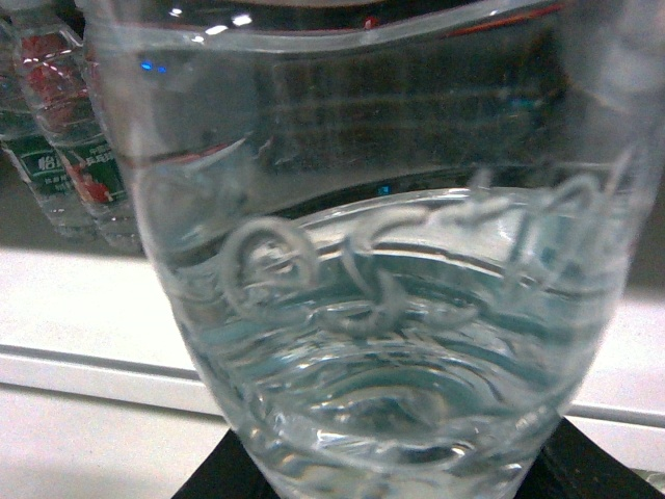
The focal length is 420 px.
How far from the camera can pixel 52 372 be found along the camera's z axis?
0.318 metres

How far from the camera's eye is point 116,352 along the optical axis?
314 millimetres

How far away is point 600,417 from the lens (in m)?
0.246

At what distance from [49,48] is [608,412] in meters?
0.437

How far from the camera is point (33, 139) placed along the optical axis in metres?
0.347

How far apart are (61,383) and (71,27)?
264mm

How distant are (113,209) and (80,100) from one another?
94mm

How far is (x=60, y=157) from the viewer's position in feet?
1.097

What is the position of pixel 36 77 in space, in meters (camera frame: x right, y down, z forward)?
(-0.216, -0.129, 0.294)

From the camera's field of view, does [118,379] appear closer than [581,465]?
No

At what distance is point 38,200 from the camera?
0.385 m

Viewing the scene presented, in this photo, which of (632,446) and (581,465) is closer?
(581,465)

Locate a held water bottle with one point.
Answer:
[364,313]

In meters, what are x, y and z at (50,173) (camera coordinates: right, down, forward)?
(-0.257, -0.076, 0.366)

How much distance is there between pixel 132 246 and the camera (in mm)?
394

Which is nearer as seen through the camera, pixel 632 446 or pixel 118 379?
pixel 632 446

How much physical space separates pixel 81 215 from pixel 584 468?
1.471ft

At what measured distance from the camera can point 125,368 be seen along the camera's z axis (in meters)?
0.312
